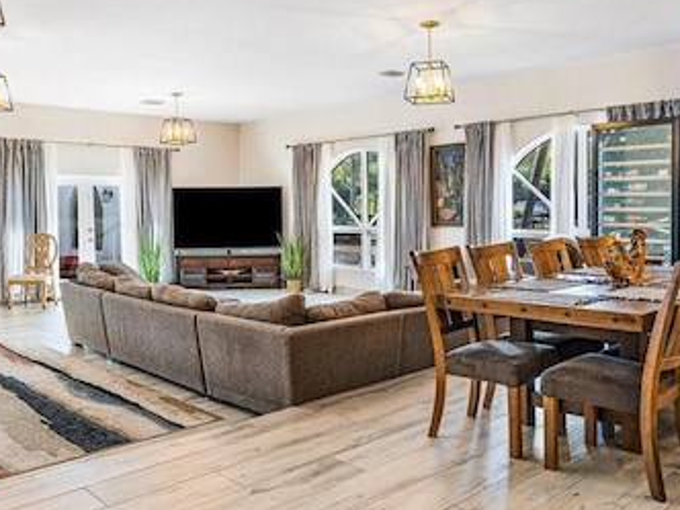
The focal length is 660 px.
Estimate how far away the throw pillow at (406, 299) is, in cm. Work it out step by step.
Opposite edges: (385, 301), (422, 298)
Physical size: about 26.5 cm
Size in the image = sqrt((422 - 385)^2 + (301 - 298)^2) = 37 px
Depth = focal length * physical size / size in the image = 660 * 26.5 / 37 = 472.7 cm
